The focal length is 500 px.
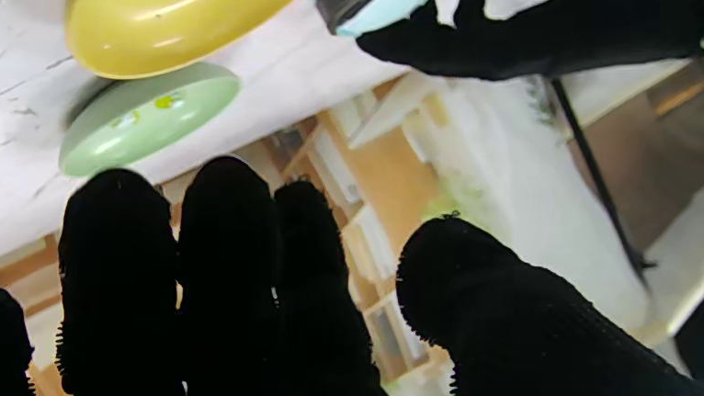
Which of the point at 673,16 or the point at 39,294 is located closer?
the point at 673,16

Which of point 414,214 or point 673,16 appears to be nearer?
point 673,16

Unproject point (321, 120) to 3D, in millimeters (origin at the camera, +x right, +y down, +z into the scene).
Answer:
(-45, -104, 693)

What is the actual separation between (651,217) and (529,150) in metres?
1.025

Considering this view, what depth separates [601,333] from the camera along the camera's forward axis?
0.226 feet

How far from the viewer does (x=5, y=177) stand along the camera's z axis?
9.16 inches

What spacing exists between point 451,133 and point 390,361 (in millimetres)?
364

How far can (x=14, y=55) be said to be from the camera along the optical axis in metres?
0.148

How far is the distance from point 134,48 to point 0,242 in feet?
0.896

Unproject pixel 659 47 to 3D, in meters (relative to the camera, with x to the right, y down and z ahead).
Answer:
(0.146, -0.072, 0.278)

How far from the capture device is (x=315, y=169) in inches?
26.66

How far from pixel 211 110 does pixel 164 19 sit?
0.352 feet

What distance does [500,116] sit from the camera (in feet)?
2.970

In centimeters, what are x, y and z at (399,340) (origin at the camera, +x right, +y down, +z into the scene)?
(6.5, 20.7, 73.8)

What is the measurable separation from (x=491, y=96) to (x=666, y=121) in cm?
128.2

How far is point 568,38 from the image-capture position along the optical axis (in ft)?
0.939

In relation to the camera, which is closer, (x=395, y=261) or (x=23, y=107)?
(x=23, y=107)

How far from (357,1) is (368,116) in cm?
50.8

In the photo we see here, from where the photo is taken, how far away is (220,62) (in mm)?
255

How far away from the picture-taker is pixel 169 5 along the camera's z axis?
0.542 feet

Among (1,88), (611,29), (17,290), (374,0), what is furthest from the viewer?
(17,290)

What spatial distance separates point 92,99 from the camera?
21.2 centimetres

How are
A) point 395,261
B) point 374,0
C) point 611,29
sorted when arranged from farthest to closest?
point 395,261 > point 611,29 > point 374,0
